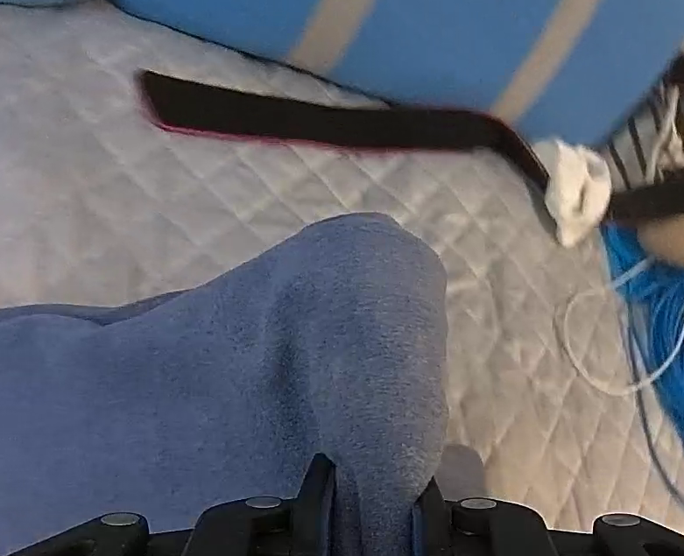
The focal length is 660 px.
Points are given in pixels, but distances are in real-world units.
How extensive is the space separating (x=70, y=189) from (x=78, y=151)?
34 mm

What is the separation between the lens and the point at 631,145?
0.727 meters

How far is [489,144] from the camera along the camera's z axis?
2.093 ft

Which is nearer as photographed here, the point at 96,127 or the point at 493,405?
the point at 96,127

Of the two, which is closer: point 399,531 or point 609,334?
point 399,531

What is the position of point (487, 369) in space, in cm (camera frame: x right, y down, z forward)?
(11.9, 7.5, 52.3)

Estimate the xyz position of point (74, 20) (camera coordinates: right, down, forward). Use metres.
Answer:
(-0.216, -0.211, 0.469)

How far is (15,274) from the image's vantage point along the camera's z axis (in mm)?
356

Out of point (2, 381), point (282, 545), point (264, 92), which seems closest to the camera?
point (282, 545)

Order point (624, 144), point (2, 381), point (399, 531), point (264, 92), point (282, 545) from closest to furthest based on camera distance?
1. point (282, 545)
2. point (399, 531)
3. point (2, 381)
4. point (264, 92)
5. point (624, 144)

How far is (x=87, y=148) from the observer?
0.428 metres

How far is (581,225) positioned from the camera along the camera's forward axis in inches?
26.20

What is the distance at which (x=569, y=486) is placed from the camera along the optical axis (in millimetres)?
507

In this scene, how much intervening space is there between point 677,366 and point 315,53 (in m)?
0.509

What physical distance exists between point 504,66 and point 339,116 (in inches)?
7.11

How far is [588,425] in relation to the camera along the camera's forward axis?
556 millimetres

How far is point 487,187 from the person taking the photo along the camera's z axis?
624mm

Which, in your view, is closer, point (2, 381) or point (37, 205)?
point (2, 381)

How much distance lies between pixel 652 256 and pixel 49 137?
65.2 centimetres

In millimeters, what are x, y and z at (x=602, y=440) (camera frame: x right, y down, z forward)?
(242, 148, 558)

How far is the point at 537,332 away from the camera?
0.576 metres

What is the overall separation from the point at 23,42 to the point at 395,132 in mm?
333

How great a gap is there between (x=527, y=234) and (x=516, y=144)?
9.4 centimetres
